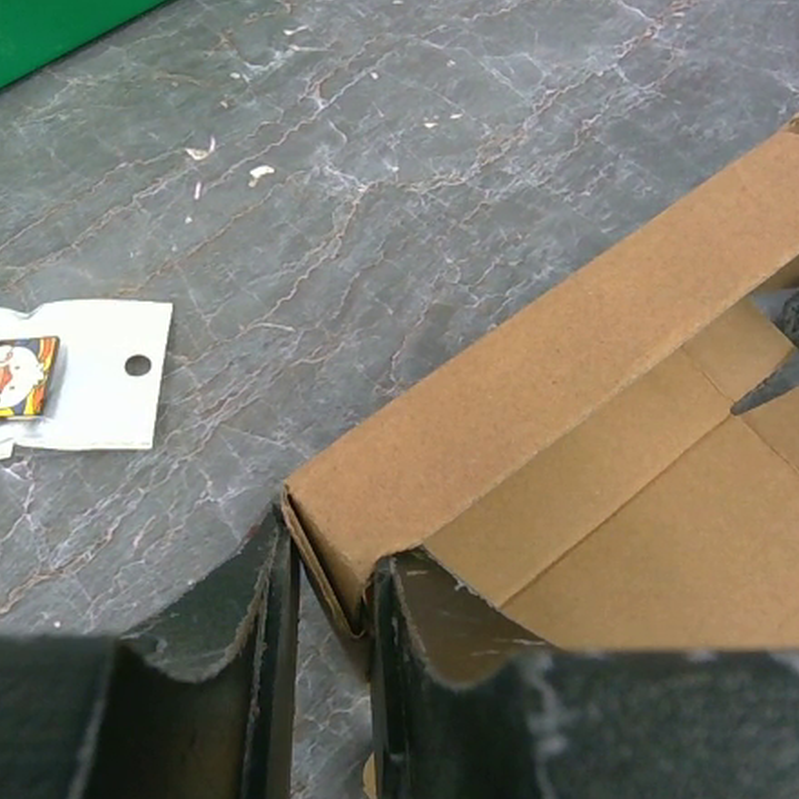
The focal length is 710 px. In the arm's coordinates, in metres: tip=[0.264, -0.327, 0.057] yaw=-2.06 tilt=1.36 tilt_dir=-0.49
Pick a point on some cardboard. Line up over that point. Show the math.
Cardboard: at (574, 465)
Going straight down, the gripper lands at: (334, 516)
Error right in the picture ≈ 0.065 m
Error up in the picture ≈ 0.029 m
Picture right, in the arm's axes = (cos(yaw), sin(yaw)) = (cos(-2.06), sin(-2.06)) = (-0.470, -0.883)
Picture up, in the arm's axes = (-sin(yaw), cos(yaw)) = (0.883, -0.470)
Move = error right · picture right + error up · picture up = 0.065 · (-0.470, -0.883) + 0.029 · (0.883, -0.470) = (-0.005, -0.071) m
New position = tip + move = (0.264, -0.327) + (-0.005, -0.071) = (0.259, -0.398) m
Length of the move = √((-0.005)² + (-0.071)²) = 0.071 m
Lined up to begin with (within 0.02 m)? 0.071 ≥ 0.02, so no
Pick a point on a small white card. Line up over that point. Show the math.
Small white card: at (109, 362)
Going straight down, the gripper lands at: (334, 516)
Error right in the picture ≈ -0.067 m
Error up in the picture ≈ 0.062 m
Picture right, in the arm's axes = (cos(yaw), sin(yaw)) = (cos(-2.06), sin(-2.06)) = (-0.470, -0.883)
Picture up, in the arm's axes = (-sin(yaw), cos(yaw)) = (0.883, -0.470)
Move = error right · picture right + error up · picture up = -0.067 · (-0.470, -0.883) + 0.062 · (0.883, -0.470) = (0.086, 0.030) m
New position = tip + move = (0.264, -0.327) + (0.086, 0.030) = (0.350, -0.297) m
Length of the move = √(0.086² + 0.030²) = 0.091 m
Lined up to begin with (within 0.02 m)? 0.091 ≥ 0.02, so no
